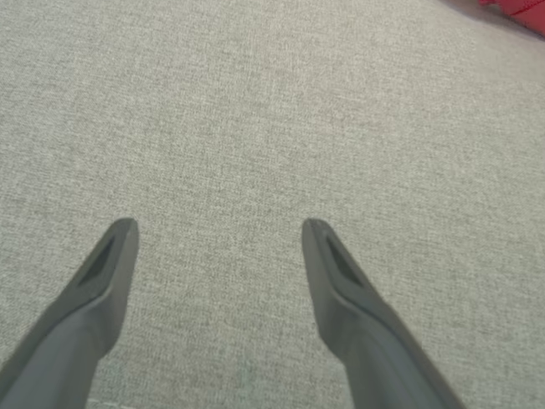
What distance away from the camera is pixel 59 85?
7.32 inches

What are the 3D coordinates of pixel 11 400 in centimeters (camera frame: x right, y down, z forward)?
(-4.0, 3.0, 5.6)

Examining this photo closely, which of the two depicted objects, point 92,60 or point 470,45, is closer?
point 92,60

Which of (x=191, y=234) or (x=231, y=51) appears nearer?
(x=191, y=234)

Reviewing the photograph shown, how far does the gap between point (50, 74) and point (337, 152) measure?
14.7 centimetres

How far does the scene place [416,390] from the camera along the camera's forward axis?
0.216ft

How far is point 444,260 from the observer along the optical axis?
0.19m

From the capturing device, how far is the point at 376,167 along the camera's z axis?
205mm

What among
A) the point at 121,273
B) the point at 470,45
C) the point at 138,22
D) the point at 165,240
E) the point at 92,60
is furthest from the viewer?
the point at 470,45

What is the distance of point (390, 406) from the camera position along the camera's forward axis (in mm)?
65

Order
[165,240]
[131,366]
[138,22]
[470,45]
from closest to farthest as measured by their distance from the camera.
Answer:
[131,366] → [165,240] → [138,22] → [470,45]

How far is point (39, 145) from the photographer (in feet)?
0.54

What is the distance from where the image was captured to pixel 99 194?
16.1 centimetres

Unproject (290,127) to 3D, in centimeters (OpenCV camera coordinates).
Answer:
(0.8, -3.8, 20.6)

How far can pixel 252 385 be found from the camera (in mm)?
146

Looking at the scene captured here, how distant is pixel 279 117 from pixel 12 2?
17.3cm

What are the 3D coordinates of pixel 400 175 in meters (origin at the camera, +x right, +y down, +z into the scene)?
(0.060, -0.014, 0.205)

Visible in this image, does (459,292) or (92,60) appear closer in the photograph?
(459,292)

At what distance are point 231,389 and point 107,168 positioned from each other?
0.10 m

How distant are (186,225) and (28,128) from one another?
3.37 inches

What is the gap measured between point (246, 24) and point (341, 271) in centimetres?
20.7

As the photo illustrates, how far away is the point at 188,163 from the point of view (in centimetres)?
18.0

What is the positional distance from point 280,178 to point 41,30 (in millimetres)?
156
